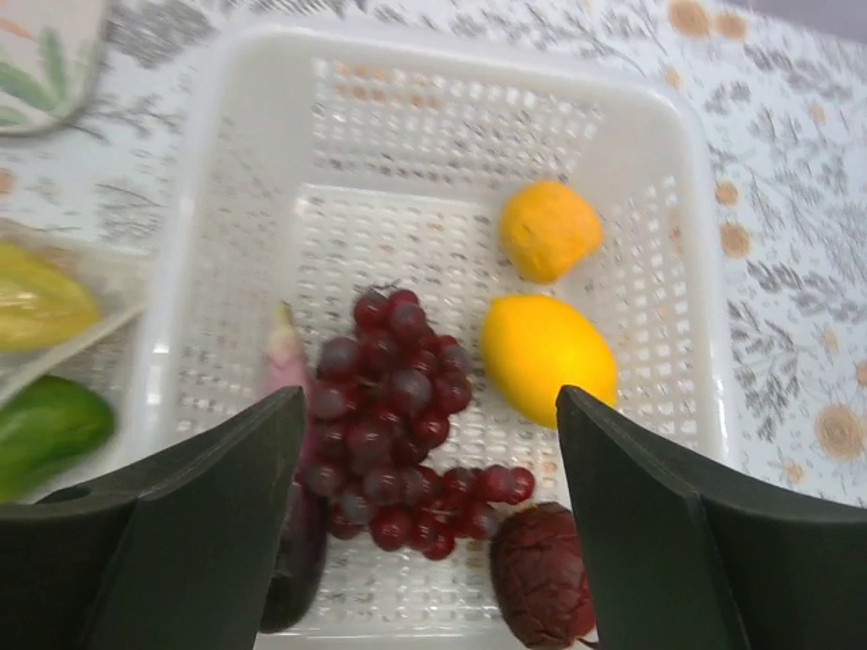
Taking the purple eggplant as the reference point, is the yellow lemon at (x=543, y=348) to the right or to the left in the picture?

Right.

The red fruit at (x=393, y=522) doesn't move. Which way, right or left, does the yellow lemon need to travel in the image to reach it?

Left.

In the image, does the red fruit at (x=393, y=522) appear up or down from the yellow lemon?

Down.

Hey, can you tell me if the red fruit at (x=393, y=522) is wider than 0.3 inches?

Yep.

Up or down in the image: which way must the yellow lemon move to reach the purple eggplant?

Down.

